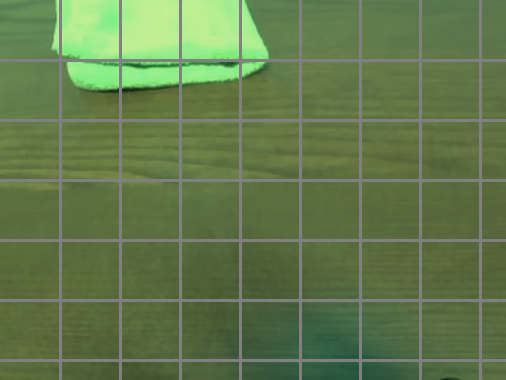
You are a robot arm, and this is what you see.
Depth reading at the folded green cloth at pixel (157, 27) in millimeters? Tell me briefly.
The folded green cloth at pixel (157, 27) sits about 379 millimetres away.
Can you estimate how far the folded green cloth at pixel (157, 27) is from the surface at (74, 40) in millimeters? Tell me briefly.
They're about 61 millimetres apart.
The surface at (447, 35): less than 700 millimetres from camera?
yes
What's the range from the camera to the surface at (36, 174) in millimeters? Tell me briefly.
The depth is 319 millimetres.
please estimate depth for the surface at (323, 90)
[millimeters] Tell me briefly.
Its depth is about 378 millimetres.
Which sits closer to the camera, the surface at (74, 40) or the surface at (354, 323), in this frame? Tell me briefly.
The surface at (354, 323) is in front.
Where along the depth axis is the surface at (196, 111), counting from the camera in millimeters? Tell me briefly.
Around 364 millimetres.
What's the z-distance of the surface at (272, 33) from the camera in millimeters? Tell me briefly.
Around 440 millimetres.
